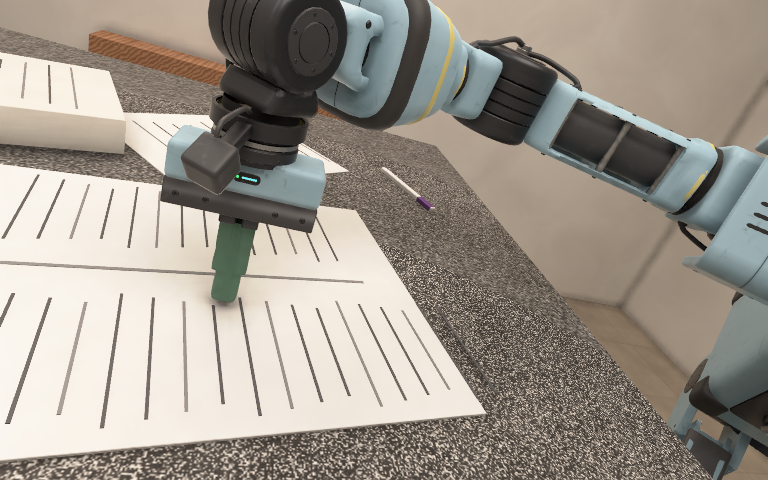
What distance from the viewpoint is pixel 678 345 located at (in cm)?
223.6

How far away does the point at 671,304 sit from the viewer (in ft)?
7.59

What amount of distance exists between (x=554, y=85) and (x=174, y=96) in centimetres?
69.0

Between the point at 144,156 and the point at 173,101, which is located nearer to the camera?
the point at 144,156

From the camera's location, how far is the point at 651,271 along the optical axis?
2459 millimetres

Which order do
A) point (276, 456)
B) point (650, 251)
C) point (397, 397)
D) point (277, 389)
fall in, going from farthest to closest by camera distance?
1. point (650, 251)
2. point (397, 397)
3. point (277, 389)
4. point (276, 456)

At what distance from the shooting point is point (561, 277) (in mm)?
2436

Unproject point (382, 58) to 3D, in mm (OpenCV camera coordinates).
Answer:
(-1, -137, 356)

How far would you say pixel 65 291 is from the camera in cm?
36.1

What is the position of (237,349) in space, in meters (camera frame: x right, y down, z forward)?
(-0.113, 0.085, 0.364)

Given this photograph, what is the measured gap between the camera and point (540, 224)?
2.25 metres

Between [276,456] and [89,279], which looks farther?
[89,279]

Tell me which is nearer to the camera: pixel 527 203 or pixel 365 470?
pixel 365 470

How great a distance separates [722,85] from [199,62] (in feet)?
7.05

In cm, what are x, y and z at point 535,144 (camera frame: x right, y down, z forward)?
(17.2, -10.9, 53.6)

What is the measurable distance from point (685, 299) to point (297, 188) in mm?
2443

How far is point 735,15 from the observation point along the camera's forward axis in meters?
1.91

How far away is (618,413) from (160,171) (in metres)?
0.58

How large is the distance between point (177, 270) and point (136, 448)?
7.22 inches

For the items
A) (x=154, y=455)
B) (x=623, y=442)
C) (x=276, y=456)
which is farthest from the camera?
(x=623, y=442)

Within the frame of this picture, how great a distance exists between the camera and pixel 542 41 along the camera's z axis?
1827 millimetres

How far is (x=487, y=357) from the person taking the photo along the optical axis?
463mm

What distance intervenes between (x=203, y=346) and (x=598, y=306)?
2.55 meters
